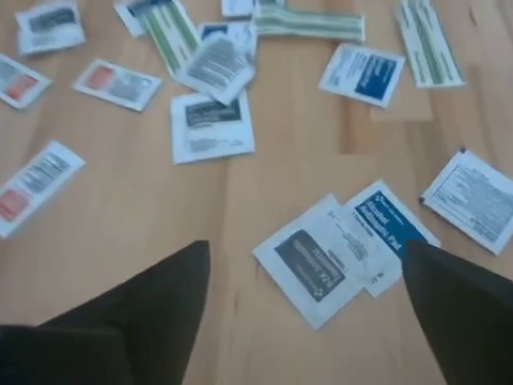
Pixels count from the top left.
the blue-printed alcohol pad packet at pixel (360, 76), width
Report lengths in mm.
Roughly 51 mm.

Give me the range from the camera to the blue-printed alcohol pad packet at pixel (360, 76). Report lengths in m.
Roughly 0.245 m.

